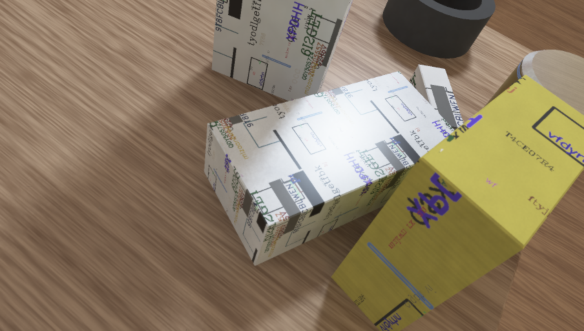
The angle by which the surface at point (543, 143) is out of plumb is 90 degrees.
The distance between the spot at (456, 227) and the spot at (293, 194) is 3.7 inches.
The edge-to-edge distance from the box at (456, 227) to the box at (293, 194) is 0.3 inches.
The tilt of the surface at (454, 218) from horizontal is 90 degrees.
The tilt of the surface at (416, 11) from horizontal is 90 degrees.
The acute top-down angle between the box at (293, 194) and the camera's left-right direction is 31 degrees.
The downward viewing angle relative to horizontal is 51 degrees.
